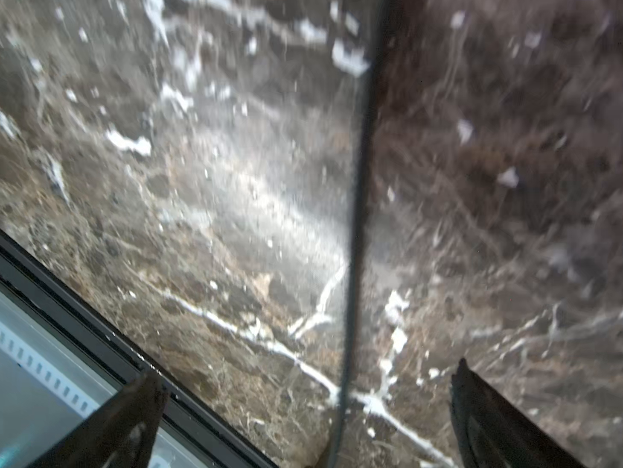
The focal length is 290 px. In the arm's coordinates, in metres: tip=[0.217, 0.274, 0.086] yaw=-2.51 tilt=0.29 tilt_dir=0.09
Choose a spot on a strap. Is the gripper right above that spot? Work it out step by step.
Strap: pixel (357, 204)
Spot straight below the gripper: (338, 270)
Error right in the picture ≈ 0.009 m
Error up in the picture ≈ 0.038 m
Picture right, in the arm's axes = (cos(yaw), sin(yaw)) = (cos(-2.51), sin(-2.51)) = (-0.807, -0.590)
Picture up, in the arm's axes = (-sin(yaw), cos(yaw)) = (0.590, -0.807)
Move = error right * picture right + error up * picture up = 0.009 * (-0.807, -0.590) + 0.038 * (0.590, -0.807) = (0.015, -0.036) m
Target = tip + move = (0.217, 0.274) + (0.015, -0.036) = (0.232, 0.238) m
Distance to move = sqrt(0.015^2 + (-0.036)^2) = 0.039 m
Lined up (within 0.02 m)? 0.039 >= 0.02, so no
